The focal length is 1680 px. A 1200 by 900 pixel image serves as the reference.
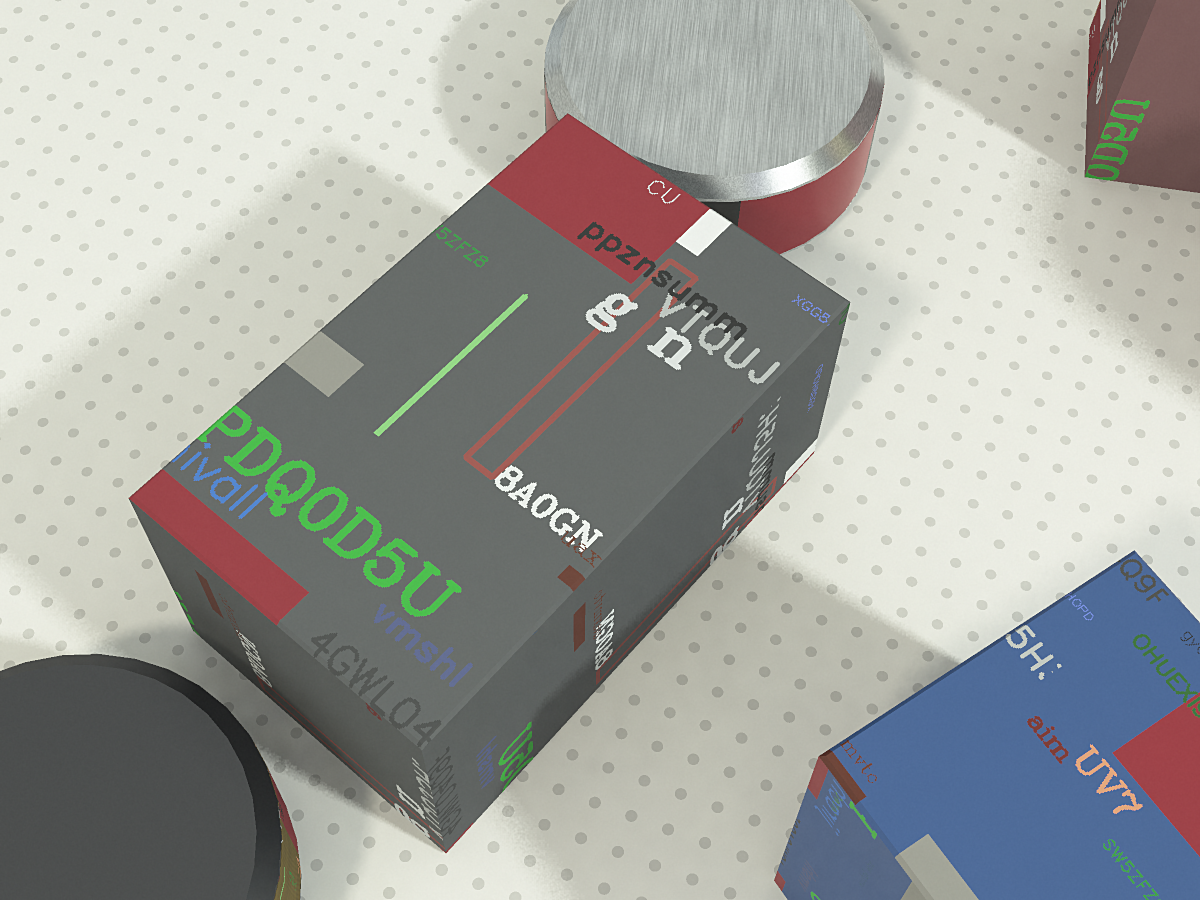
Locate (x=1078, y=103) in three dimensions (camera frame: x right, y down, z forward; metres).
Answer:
(0.130, -0.094, 0.455)

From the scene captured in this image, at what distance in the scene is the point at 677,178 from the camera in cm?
39.8

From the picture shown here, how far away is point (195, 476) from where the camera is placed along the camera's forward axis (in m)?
0.32

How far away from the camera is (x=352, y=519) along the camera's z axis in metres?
0.32

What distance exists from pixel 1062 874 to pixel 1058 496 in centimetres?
13.9

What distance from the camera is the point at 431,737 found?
0.30m

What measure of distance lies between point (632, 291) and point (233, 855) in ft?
0.44

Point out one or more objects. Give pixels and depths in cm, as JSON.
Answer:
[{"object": "box", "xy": [497, 470], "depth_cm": 32.3}]

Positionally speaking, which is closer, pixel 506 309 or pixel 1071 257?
pixel 506 309

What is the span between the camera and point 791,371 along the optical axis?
1.117ft

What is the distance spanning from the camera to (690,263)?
348 mm

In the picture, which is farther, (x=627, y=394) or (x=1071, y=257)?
(x=1071, y=257)

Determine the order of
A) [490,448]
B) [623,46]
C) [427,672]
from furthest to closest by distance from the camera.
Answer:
[623,46]
[490,448]
[427,672]

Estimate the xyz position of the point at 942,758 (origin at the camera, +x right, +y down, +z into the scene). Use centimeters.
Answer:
(5.7, 5.2, 28.2)

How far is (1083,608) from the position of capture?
0.971 feet

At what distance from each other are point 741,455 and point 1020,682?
83mm

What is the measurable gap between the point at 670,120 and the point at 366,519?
0.464ft

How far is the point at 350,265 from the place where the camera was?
1.397 ft
